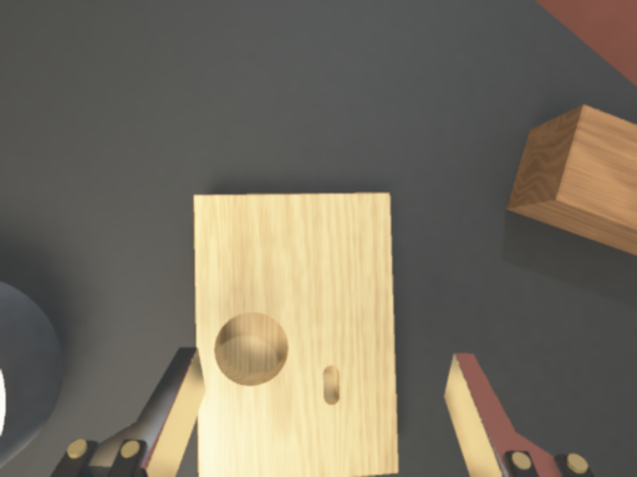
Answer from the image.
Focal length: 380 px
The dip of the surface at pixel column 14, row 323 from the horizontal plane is 88 deg.
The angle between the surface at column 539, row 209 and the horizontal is 89 deg.
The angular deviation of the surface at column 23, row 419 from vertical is 2 deg.
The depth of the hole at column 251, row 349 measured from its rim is 20 mm.
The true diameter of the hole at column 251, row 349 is 37 mm.
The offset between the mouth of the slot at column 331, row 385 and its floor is 8 mm.
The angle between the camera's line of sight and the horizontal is 84 deg.
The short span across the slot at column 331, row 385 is 8 mm.
